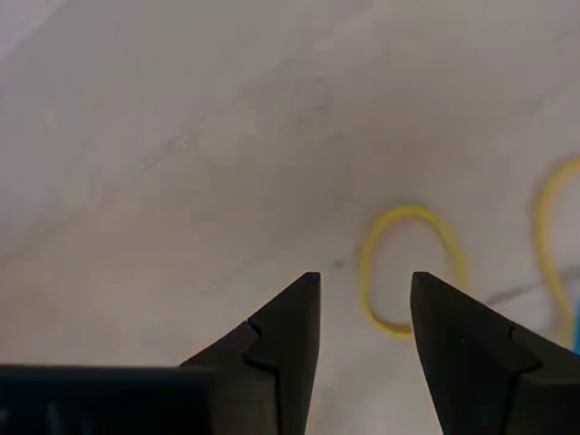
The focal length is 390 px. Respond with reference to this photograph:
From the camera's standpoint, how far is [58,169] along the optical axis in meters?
0.131

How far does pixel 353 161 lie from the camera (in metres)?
0.119

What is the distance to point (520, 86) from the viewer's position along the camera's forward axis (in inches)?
4.22

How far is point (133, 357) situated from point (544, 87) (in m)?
0.162

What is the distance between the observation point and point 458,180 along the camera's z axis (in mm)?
116

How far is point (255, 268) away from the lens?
0.132 m

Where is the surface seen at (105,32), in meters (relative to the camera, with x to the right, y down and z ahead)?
(-0.053, -0.054, 0.117)

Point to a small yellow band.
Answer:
(410, 266)

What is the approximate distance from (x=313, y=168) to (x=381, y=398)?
0.087m

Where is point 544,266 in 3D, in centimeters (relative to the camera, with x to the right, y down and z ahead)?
(8.2, 1.6, 12.0)

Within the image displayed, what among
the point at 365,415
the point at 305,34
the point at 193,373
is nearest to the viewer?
the point at 193,373

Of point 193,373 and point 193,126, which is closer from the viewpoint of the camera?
point 193,373

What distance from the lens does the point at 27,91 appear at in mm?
125

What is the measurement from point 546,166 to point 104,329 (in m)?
0.158

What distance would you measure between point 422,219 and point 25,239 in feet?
0.436

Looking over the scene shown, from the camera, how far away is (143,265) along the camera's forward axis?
0.136m

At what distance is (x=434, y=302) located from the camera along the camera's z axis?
83 mm

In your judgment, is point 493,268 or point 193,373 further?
point 493,268
